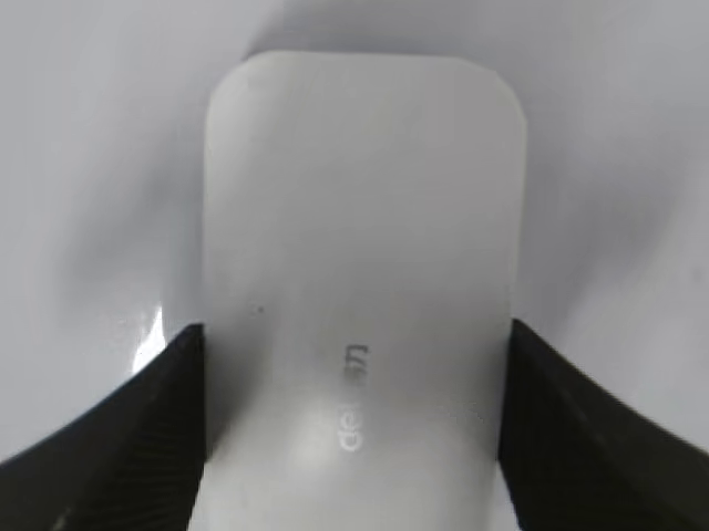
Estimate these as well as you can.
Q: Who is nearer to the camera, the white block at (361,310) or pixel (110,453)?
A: pixel (110,453)
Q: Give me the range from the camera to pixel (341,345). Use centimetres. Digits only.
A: 10.4
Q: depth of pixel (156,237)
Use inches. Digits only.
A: 5.2
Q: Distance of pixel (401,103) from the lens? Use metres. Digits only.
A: 0.101
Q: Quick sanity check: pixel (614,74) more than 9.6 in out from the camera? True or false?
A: false
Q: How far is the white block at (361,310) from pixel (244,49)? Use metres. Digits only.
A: 0.066
